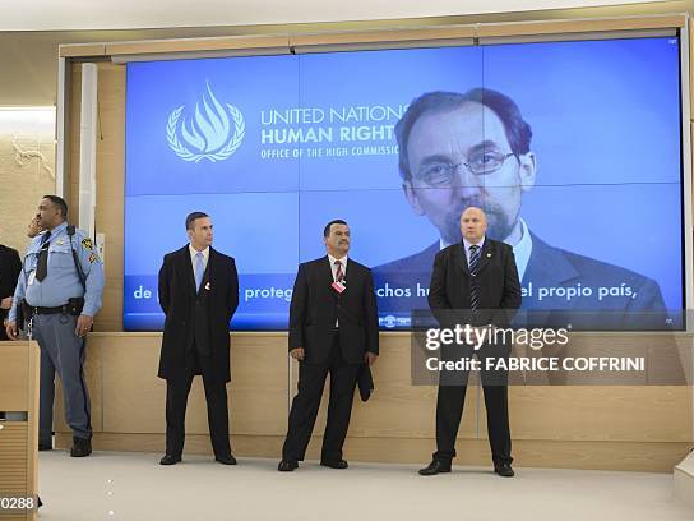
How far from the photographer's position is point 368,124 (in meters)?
7.72

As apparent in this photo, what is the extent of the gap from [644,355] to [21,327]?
4.18m

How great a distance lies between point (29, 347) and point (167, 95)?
3.73 meters

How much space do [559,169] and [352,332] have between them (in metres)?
1.79

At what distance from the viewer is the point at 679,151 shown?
724 centimetres

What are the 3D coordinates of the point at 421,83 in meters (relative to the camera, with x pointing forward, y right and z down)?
(7.67, 0.52, -1.22)

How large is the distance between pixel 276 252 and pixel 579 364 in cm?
221

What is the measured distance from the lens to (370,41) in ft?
25.2

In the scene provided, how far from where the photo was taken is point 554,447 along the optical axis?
280 inches

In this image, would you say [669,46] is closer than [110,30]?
Yes

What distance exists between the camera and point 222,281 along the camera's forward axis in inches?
287

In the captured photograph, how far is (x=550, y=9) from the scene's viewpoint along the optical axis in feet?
26.4

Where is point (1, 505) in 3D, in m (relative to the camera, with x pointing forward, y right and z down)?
(4.47, -1.40, 0.99)

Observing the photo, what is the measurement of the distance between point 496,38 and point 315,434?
2.94 metres

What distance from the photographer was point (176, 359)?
719cm

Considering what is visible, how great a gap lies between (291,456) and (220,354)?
834 mm

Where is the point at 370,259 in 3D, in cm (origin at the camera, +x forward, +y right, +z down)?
(761, 16, 0)

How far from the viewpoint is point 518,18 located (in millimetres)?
8547

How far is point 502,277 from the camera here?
270 inches

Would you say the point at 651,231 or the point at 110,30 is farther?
the point at 110,30
